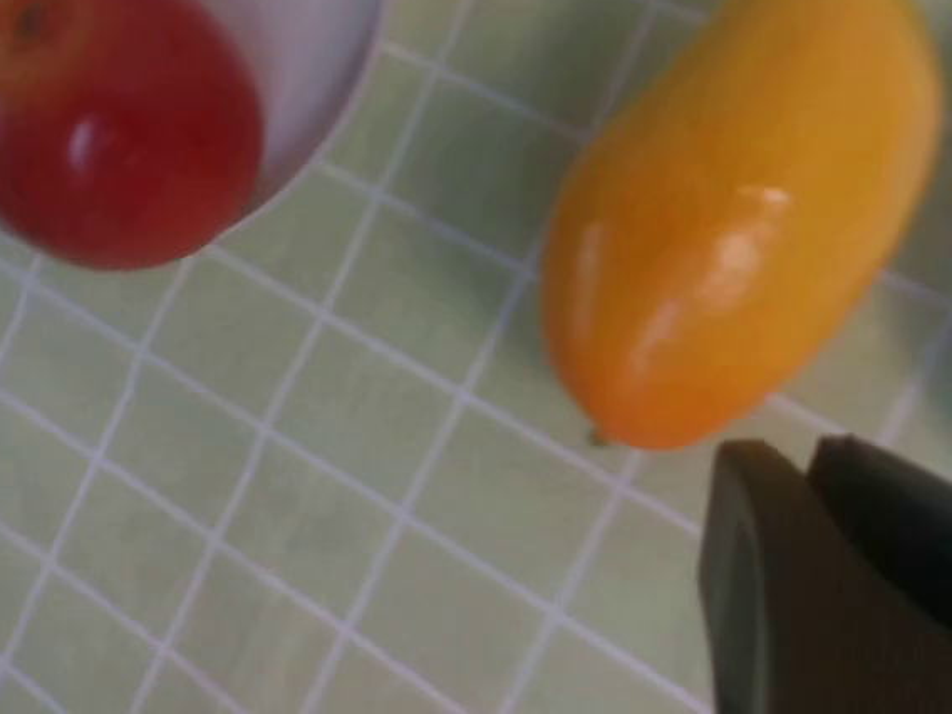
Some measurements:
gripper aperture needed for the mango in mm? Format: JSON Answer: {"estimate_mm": 63}
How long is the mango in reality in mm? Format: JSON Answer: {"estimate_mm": 106}
